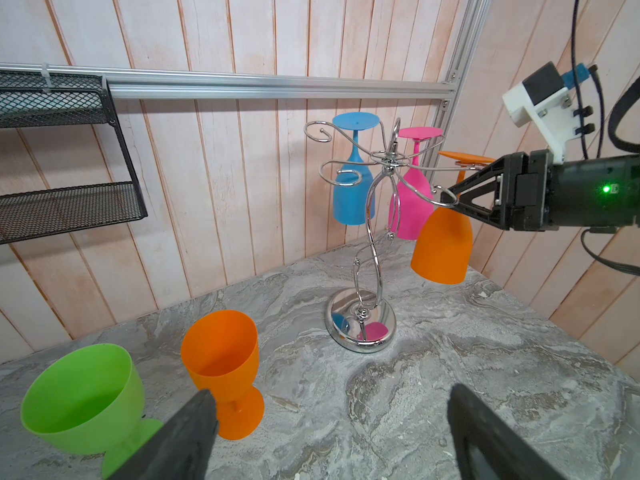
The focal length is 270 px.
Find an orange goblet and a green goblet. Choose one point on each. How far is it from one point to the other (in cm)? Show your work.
Orange goblet: at (220, 344), depth ≈ 35.5 cm
Green goblet: at (84, 401), depth ≈ 29.9 cm
Gap in the image plane ≈ 13.5 cm
Depth gap = 35.5 - 29.9 = 5.6 cm
Total distance = sqrt(gap in the image plane^2 + depth gap^2) = sqrt(13.5^2 + 5.6^2) = 14.6 cm
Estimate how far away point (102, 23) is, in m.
0.340
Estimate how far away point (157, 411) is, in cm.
39.8
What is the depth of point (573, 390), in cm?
49.1
